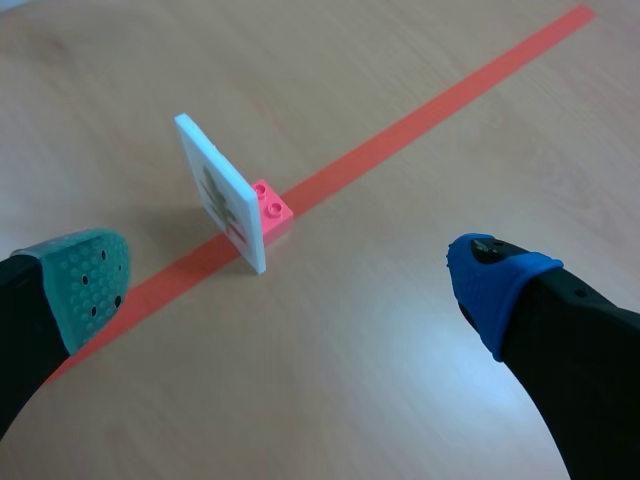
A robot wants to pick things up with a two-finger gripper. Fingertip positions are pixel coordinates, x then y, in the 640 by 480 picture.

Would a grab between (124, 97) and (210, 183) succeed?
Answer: No

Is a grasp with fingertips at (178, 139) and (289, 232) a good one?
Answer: Yes

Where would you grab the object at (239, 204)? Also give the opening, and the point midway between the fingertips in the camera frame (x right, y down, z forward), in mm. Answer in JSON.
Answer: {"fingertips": [[174, 147], [276, 237]], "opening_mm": 77, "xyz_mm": [-54, -24, 204]}

